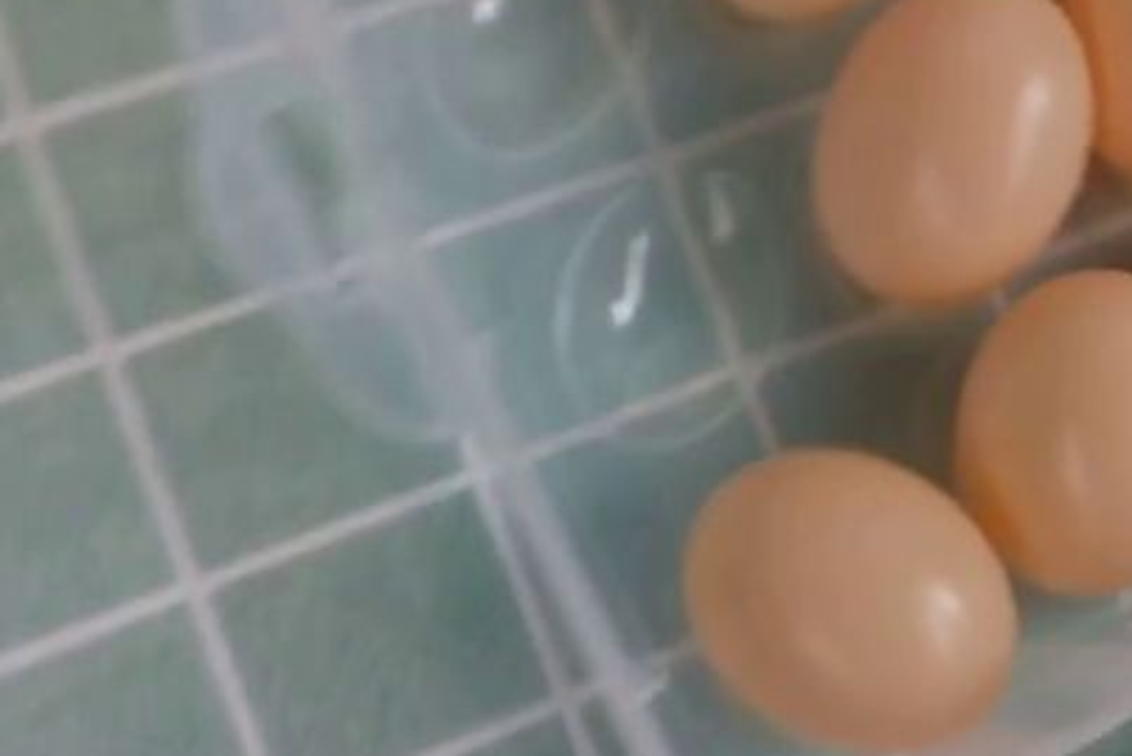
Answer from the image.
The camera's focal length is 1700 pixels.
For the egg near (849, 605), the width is 0.05 m.
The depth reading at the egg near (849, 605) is 0.24 m.
